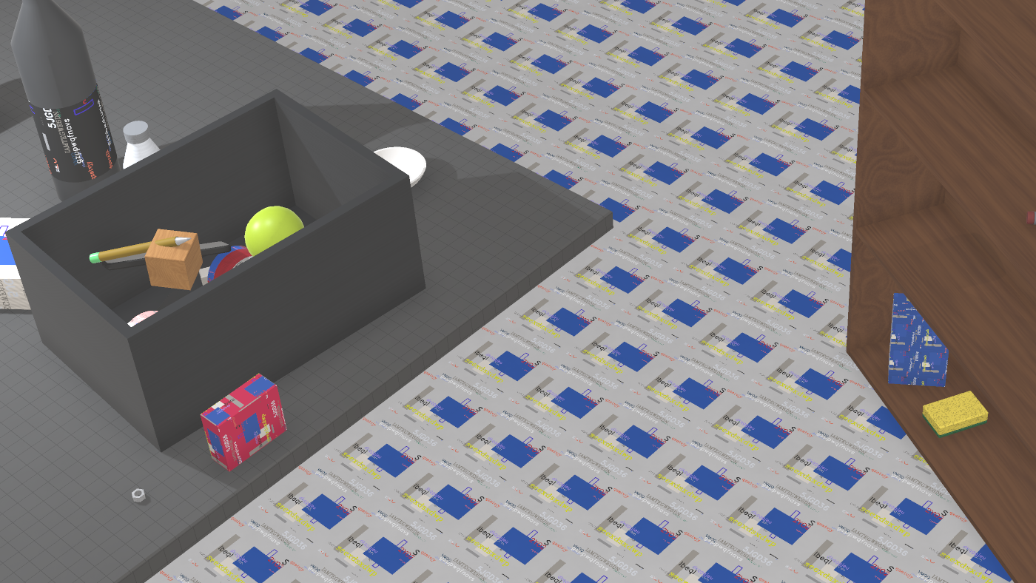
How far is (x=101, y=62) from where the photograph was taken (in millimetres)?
2610

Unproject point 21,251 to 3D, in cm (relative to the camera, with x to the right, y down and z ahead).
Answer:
(-55.6, -4.5, 202.5)

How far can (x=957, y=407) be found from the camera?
9.996 ft

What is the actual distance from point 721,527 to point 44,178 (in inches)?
48.05

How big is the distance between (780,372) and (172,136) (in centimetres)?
124.5

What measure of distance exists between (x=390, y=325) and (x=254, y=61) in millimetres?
626

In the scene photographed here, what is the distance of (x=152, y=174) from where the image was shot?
2.13m

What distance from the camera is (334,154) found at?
7.066 ft

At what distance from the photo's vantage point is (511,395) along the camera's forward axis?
3.21 metres

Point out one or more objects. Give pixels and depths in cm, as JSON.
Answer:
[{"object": "marker", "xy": [135, 249], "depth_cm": 203.8}, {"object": "block", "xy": [174, 261], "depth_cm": 200.9}]

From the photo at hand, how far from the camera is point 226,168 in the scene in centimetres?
220.3

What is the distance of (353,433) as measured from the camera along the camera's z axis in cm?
316.7

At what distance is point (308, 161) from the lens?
221.7 cm

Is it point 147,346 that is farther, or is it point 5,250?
point 5,250

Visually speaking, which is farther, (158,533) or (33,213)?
(33,213)

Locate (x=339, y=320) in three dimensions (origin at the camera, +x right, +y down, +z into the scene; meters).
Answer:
(-0.207, 0.034, 2.093)

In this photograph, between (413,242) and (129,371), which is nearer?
(129,371)

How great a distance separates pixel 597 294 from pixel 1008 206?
3.210 feet
